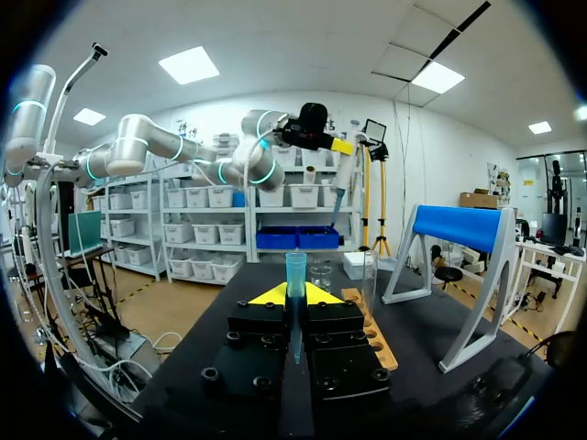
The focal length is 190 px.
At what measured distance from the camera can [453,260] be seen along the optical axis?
1.99m

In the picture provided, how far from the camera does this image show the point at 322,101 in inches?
94.01

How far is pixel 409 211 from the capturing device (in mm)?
2498

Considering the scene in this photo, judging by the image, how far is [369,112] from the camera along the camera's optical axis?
2.40 metres

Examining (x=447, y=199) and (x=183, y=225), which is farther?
(x=447, y=199)

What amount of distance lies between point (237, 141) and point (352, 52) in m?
1.68

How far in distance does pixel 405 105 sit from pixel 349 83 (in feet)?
3.44

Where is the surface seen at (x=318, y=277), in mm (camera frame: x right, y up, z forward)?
(58, -172, 510)

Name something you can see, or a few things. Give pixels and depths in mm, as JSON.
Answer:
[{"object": "blue collar", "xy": [295, 273], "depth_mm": 103}]

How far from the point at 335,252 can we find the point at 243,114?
2.27 meters

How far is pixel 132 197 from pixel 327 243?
260.5 centimetres

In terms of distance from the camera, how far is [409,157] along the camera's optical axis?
8.043ft

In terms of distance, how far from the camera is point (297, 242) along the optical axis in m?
1.98

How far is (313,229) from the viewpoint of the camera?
2375mm

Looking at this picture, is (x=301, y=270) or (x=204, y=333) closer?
(x=301, y=270)

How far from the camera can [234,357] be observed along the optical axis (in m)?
0.06

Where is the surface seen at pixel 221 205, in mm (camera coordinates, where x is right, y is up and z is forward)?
(-805, 94, 1943)
